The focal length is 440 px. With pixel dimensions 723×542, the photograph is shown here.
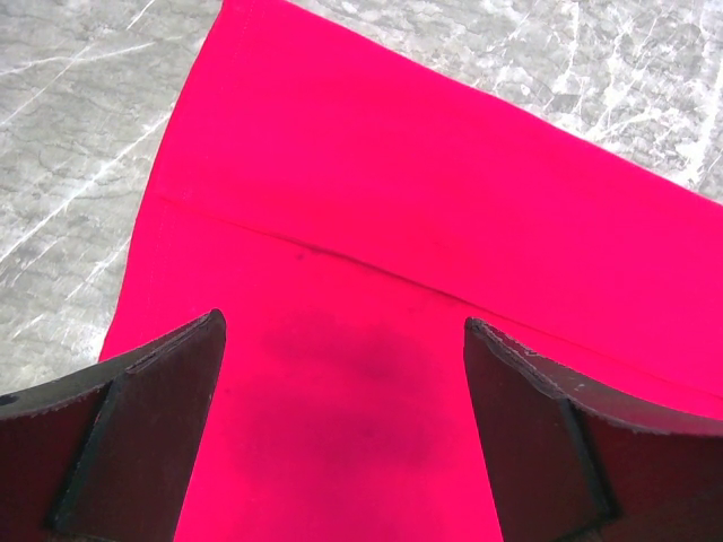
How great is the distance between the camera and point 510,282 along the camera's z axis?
0.948 ft

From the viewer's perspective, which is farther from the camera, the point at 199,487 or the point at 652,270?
the point at 652,270

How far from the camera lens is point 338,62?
26.6 cm

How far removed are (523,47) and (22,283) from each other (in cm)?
33.6

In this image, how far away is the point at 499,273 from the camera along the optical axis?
28.8 centimetres

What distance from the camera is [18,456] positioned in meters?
0.062

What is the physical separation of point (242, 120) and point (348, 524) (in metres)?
0.254

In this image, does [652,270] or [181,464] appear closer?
[181,464]

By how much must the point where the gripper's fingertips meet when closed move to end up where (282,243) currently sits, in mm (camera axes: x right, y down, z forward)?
(-39, -36, 112)

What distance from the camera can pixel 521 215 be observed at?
0.290 metres

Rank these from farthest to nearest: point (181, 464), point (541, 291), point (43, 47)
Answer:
point (541, 291) > point (43, 47) > point (181, 464)

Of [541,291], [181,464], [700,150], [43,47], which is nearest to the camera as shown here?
[181,464]

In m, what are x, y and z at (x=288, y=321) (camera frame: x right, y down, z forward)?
(-0.042, 0.028, 0.264)

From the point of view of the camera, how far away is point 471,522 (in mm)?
289

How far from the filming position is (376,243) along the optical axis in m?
0.271

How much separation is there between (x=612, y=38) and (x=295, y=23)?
0.221 metres

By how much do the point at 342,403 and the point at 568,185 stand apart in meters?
0.207

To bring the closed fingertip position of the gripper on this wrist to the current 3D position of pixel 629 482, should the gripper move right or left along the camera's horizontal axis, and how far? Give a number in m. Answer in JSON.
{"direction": "right", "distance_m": 0.042}

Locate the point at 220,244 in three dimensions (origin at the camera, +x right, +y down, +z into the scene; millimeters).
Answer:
(-80, -17, 255)

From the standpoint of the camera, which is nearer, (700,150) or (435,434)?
(435,434)

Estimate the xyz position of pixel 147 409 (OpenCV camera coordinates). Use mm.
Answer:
(-47, 30, 98)

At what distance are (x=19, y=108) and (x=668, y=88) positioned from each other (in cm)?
41.6

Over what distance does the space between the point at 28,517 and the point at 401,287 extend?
0.224 metres

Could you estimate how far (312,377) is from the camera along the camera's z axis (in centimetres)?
26.7

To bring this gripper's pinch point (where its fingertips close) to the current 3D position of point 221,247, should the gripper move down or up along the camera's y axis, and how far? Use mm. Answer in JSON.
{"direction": "up", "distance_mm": 33}

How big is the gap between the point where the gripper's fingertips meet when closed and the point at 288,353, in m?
0.124

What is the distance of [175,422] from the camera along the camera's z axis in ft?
0.368
